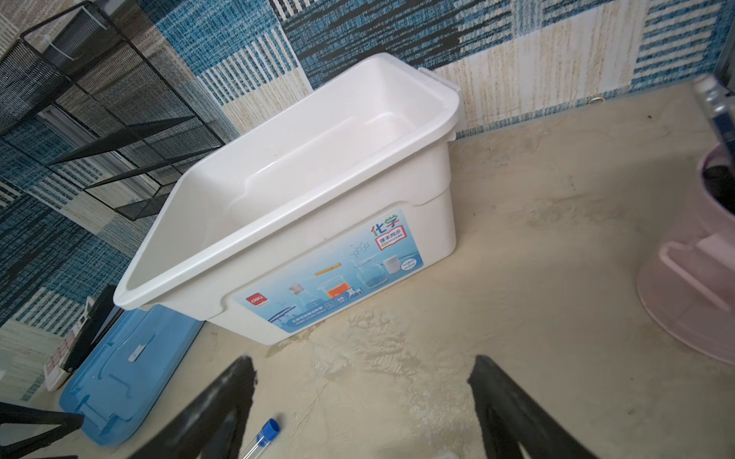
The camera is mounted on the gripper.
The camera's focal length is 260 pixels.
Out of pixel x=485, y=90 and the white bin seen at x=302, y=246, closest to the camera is the white bin seen at x=302, y=246.
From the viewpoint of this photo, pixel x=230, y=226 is 38.8 cm away.
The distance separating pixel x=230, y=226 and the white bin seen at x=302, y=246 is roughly 22.2 cm.
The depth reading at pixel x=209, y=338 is 39.5 cm.
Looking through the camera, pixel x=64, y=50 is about 44.4 cm away.
